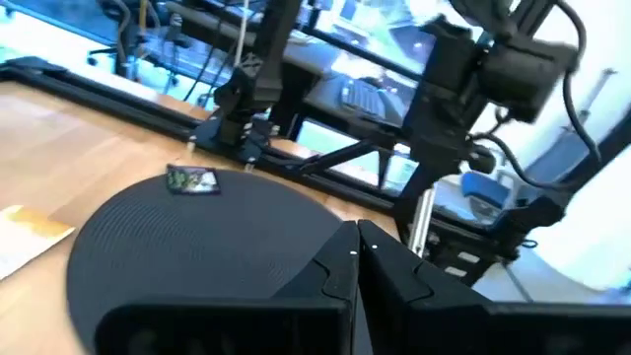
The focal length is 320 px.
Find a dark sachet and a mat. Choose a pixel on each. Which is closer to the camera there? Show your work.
Dark sachet: pixel (192, 179), depth ≈ 48.4 cm
Mat: pixel (197, 246), depth ≈ 38.6 cm
Depths: 38.6 < 48.4
Closer to the camera: mat
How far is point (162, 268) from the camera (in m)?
0.341
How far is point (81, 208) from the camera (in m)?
0.369
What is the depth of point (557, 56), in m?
0.296
